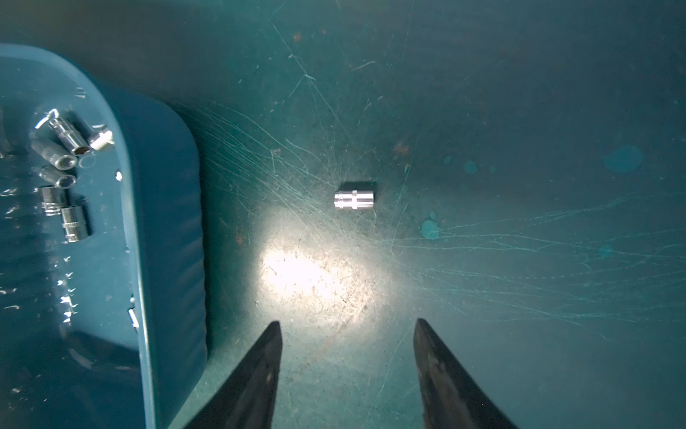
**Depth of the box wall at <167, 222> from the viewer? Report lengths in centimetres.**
It's 13.8 cm away.

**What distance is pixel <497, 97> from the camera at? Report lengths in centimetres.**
About 14.6 cm.

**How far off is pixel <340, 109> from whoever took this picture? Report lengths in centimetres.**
Roughly 15.8 cm from the viewpoint.

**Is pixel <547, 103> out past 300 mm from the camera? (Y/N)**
N

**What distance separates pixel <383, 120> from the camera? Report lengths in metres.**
Around 0.156 m.

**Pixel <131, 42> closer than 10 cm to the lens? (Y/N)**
N

